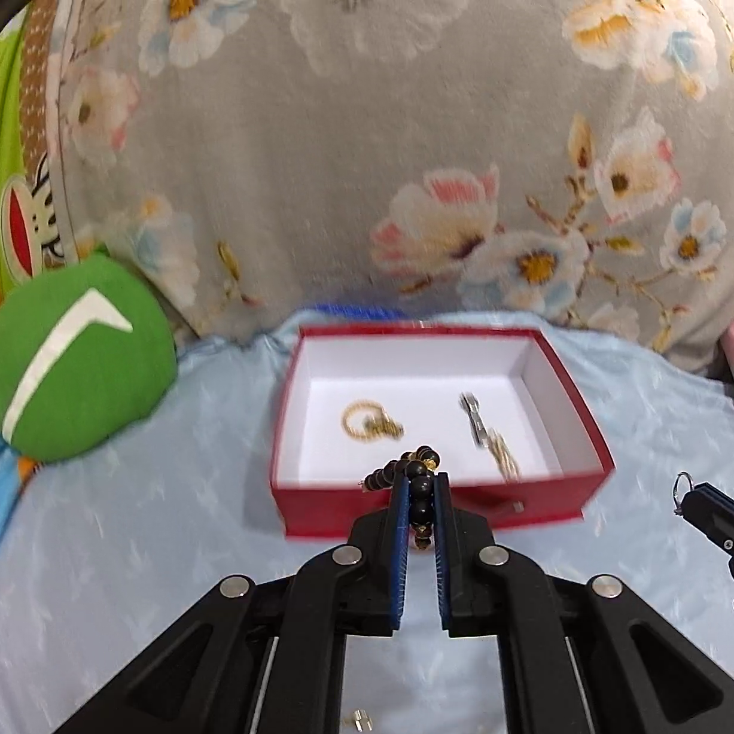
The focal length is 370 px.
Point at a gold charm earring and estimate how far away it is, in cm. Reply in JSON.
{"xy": [375, 425], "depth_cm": 45.7}
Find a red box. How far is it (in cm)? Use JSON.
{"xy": [414, 368], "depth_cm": 51.9}
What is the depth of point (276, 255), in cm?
48.2
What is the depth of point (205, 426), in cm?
41.9
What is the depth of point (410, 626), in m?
0.271
